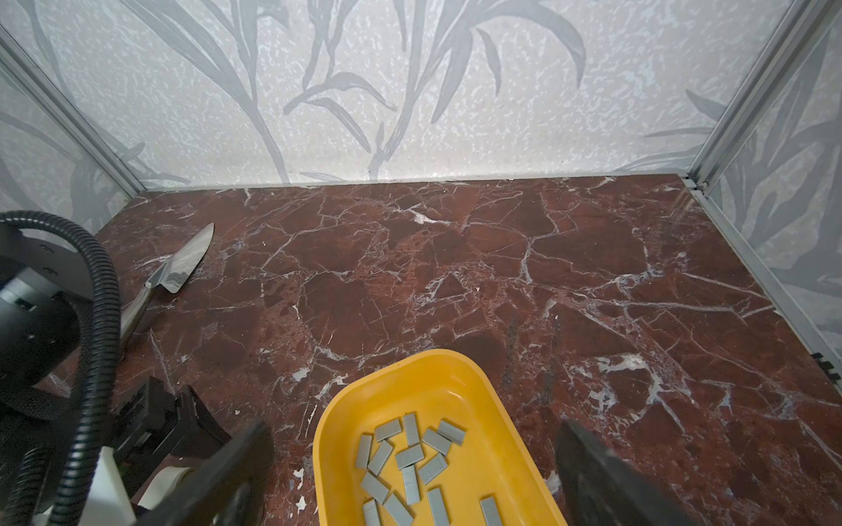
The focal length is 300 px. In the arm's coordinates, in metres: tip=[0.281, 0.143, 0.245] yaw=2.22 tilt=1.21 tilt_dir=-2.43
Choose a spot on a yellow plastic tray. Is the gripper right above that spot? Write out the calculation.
Yellow plastic tray: at (437, 384)
Where the gripper would land: (445, 509)
Error right in the image ≈ 0.000 m
Error up in the image ≈ 0.101 m
Image right, in the arm's axes = (cos(yaw), sin(yaw)) = (cos(2.22), sin(2.22)) = (-0.605, 0.797)
Image up, in the arm's axes = (-sin(yaw), cos(yaw)) = (-0.797, -0.605)
Move = error right × image right + error up × image up = 0.000 × (-0.605, 0.797) + 0.101 × (-0.797, -0.605) = (-0.080, -0.061) m
Goal = tip + move = (0.281, 0.143) + (-0.080, -0.061) = (0.201, 0.082) m
Length of the move = √((-0.080)² + (-0.061)²) = 0.101 m
Lined up (within 0.02 m)? 0.101 ≥ 0.02, so no
